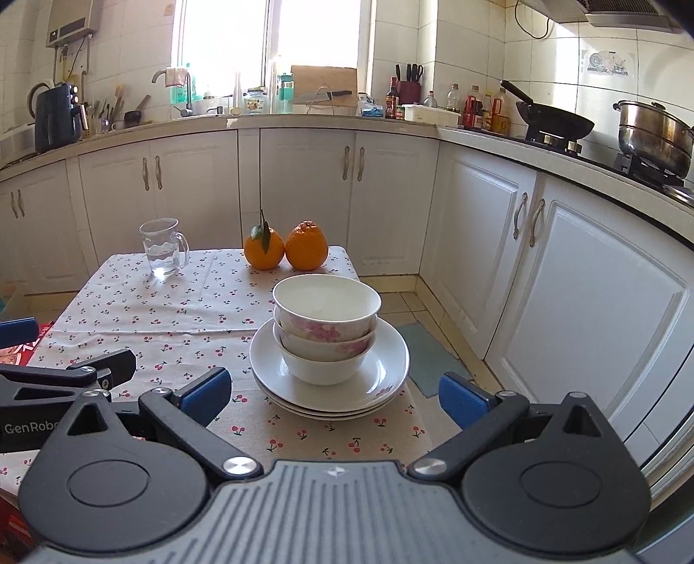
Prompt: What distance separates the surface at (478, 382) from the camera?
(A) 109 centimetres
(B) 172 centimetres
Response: A

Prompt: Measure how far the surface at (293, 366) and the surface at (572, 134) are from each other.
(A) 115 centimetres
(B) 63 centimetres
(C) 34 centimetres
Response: A

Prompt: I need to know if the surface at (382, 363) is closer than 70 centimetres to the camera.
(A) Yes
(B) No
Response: A

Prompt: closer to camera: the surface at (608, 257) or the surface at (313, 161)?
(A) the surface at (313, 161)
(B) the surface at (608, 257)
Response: B

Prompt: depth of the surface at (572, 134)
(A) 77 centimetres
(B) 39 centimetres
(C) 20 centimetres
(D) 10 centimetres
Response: A

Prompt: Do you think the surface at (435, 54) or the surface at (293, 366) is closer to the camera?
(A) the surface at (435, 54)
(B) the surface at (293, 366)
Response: B

